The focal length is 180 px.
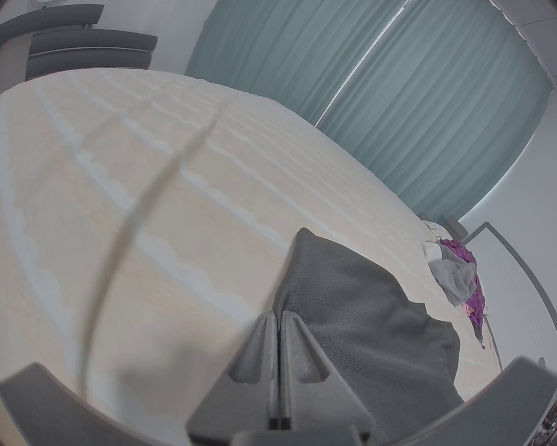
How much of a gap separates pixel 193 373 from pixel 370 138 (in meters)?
1.656

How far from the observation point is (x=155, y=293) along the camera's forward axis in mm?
81

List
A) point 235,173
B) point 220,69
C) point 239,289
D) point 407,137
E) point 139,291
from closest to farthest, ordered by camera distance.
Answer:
point 139,291 < point 239,289 < point 235,173 < point 407,137 < point 220,69

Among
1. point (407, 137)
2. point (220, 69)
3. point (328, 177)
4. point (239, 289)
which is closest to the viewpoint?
point (239, 289)

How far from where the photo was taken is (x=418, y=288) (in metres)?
0.271

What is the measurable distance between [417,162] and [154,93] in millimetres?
1758

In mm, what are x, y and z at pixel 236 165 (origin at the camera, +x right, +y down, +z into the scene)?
(-53, -72, 211)

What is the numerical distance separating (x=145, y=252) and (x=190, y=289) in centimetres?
3.7

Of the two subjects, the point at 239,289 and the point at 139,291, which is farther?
the point at 239,289

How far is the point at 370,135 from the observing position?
127.2cm

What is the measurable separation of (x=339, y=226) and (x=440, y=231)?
135.5 centimetres

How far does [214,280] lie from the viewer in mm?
106

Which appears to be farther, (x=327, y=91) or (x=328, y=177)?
(x=327, y=91)

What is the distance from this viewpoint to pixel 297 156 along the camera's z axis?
36.5 cm

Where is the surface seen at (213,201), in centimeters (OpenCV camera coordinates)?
(-5.8, -1.9, 15.2)

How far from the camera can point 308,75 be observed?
118.5 cm

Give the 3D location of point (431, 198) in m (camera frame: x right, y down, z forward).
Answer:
(1.450, -0.236, 1.321)

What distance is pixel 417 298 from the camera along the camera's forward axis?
0.791 ft

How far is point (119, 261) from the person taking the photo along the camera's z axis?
0.078 m

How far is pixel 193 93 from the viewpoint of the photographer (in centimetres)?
33.3

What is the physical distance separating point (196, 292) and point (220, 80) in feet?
6.752

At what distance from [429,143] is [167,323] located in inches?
72.02

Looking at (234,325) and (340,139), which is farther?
(340,139)
